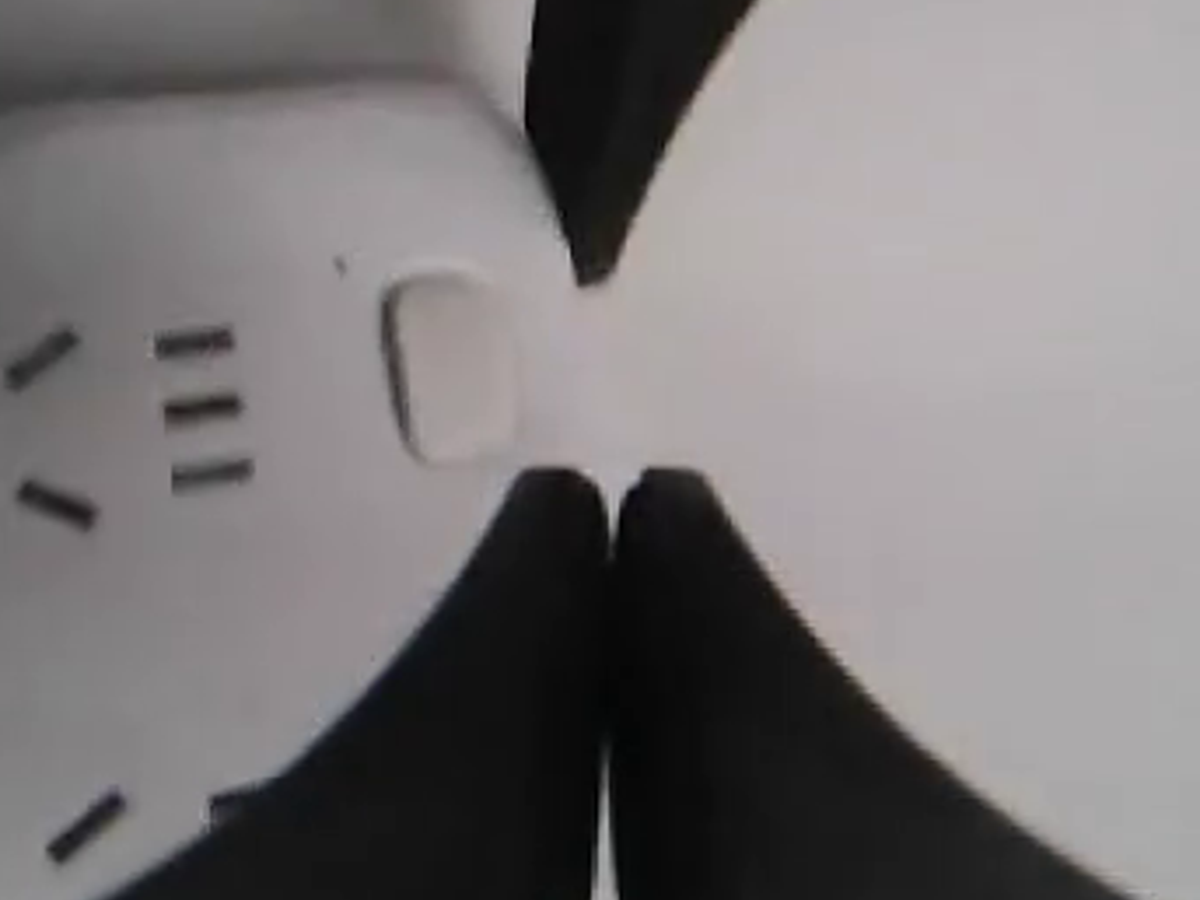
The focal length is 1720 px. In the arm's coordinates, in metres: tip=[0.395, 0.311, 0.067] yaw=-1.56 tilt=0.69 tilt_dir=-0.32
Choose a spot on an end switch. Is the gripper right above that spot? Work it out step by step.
End switch: at (456, 358)
Where the gripper would land: (401, 697)
Offset right in the image ≈ -0.001 m
Offset up in the image ≈ 0.033 m
Image right, in the arm's axes = (cos(yaw), sin(yaw)) = (cos(-1.56), sin(-1.56)) = (0.011, -1.000)
Image up, in the arm's axes = (-sin(yaw), cos(yaw)) = (1.000, 0.011)
Move = offset right × image right + offset up × image up = -0.001 × (0.011, -1.000) + 0.033 × (1.000, 0.011) = (0.033, 0.001) m
Target = tip + move = (0.395, 0.311) + (0.033, 0.001) = (0.428, 0.312) m
Distance to move = √(0.033² + 0.001²) = 0.033 m
Lined up (within 0.02 m)? 0.033 ≥ 0.02, so no
